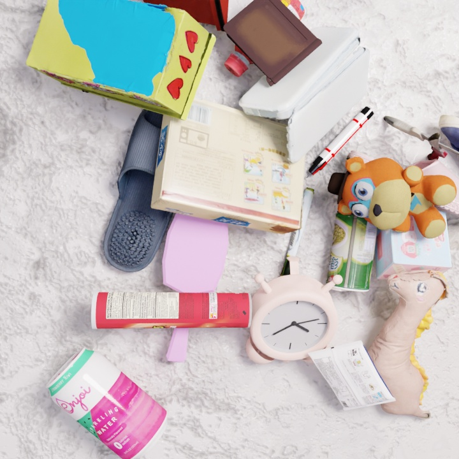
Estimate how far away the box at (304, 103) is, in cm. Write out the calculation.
Opposite edges: (262, 117), (355, 30)
Real span across the view ≈ 18.5 cm
Apparent span = √((355 - 262)² + (117 - 30)²) = 127 px
Focal length ≈ 580 px
Depth = focal length × real span / apparent span = 580 × 18.5 / 127 = 84.5 cm
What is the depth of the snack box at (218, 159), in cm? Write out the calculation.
Opposite edges: (158, 150), (304, 180)
Real span across the view ≈ 20.9 cm
Apparent span = √((304 - 158)² + (180 - 150)²) = 149 px
Depth = focal length × real span / apparent span = 580 × 20.9 / 149 = 81.4 cm
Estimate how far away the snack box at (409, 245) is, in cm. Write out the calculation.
Opposite edges: (376, 249), (450, 249)
Real span across the view ≈ 11.5 cm
Apparent span = 450 - 376 = 74 px
Depth = focal length × real span / apparent span = 580 × 11.5 / 74 = 90.1 cm
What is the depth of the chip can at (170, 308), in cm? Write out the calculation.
Opposite edges: (91, 310), (250, 310)
Real span across the view ≈ 22.3 cm
Apparent span = 250 - 91 = 159 px
Depth = focal length × real span / apparent span = 580 × 22.3 / 159 = 81.3 cm
